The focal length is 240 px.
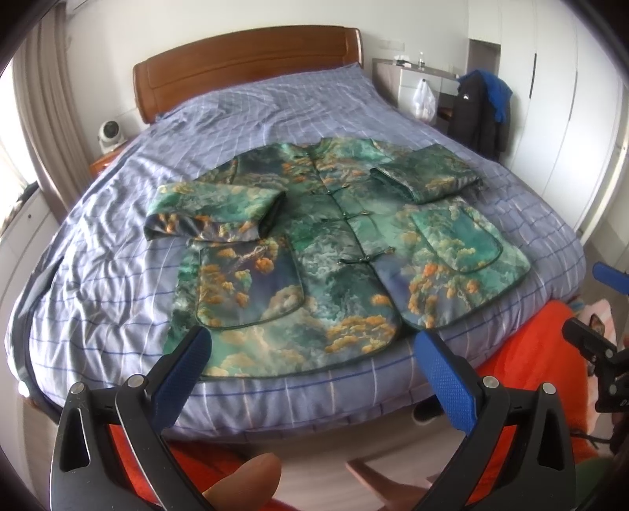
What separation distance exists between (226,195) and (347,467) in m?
0.765

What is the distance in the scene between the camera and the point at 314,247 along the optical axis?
33.7cm

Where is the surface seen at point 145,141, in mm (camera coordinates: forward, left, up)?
(945, 891, 637)

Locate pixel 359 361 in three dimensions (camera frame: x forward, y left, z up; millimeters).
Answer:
(246, -51, -109)

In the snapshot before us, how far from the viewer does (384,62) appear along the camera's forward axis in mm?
1471

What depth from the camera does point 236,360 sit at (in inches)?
9.11

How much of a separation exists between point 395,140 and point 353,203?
1.443 ft

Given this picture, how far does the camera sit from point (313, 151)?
23.34 inches

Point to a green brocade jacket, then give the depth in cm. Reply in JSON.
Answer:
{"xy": [315, 244], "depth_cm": 34.2}

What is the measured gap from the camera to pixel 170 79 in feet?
3.870

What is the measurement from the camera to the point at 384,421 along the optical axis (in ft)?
2.007

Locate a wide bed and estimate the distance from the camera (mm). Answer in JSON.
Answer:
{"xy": [118, 275], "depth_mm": 337}

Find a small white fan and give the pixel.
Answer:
(110,136)

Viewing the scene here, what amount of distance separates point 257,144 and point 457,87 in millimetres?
1714

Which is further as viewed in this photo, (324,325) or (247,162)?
(247,162)

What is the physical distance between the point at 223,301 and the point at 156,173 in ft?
1.928

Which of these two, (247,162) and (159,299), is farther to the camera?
(247,162)

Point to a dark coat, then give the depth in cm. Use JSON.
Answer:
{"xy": [478, 114], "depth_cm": 124.1}

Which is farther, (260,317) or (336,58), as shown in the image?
(336,58)

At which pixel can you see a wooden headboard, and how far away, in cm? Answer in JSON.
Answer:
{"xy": [248, 59], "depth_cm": 126.4}

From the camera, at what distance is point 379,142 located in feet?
1.938

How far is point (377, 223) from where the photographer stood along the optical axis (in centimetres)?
36.8
